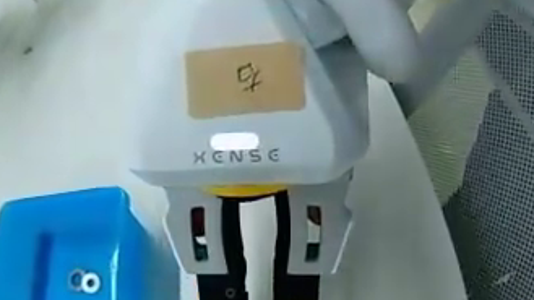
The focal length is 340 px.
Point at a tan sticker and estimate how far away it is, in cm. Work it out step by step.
Pixel: (249, 78)
Endpoints: (187, 85), (304, 74)
Apparent size = √((304 - 187)² + (85 - 74)²) = 118 px
Physical size ≈ 2.5 cm
Depth = focal length × physical size / apparent size = 340 × 2.5 / 118 = 7.2 cm
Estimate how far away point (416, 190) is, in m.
0.258
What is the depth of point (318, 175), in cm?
7.7
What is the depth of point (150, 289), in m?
0.236
